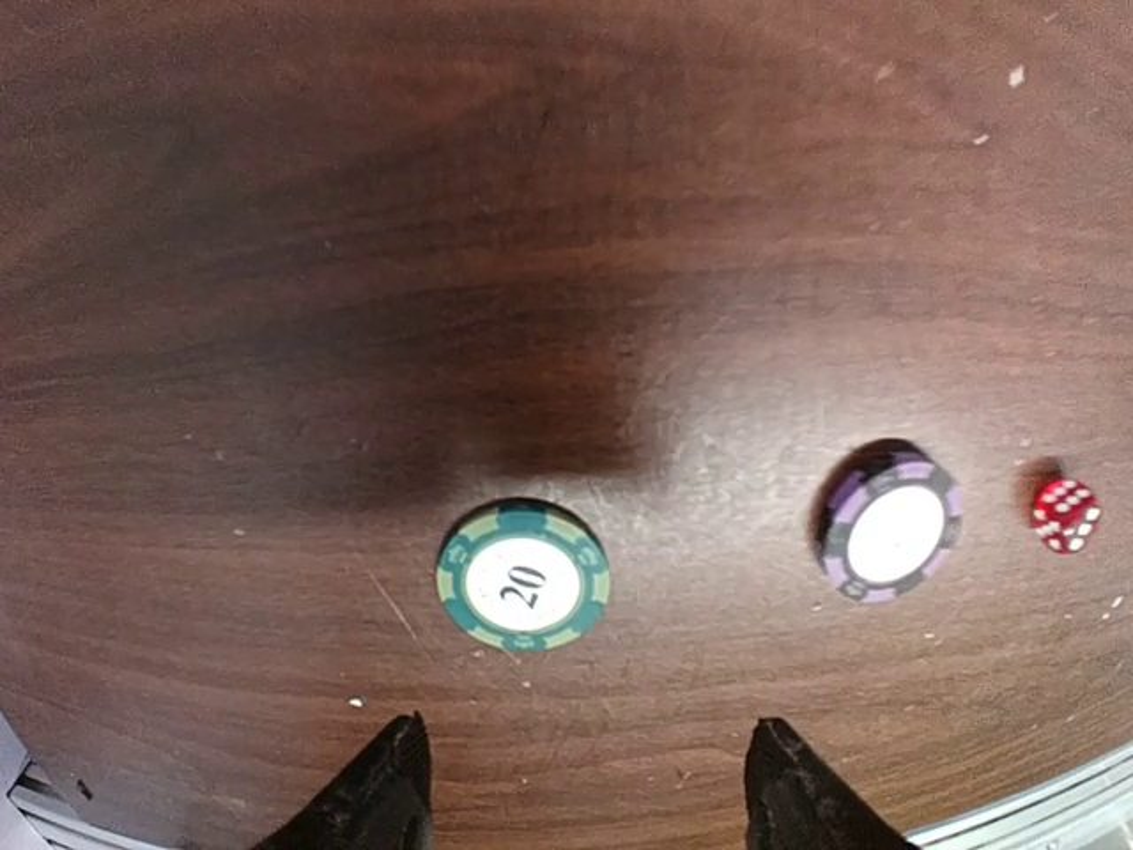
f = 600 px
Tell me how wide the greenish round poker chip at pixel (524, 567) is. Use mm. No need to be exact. 39 millimeters
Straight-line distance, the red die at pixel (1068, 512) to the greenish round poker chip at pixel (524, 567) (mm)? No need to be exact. 147 millimeters
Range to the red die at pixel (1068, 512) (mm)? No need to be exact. 126 millimeters
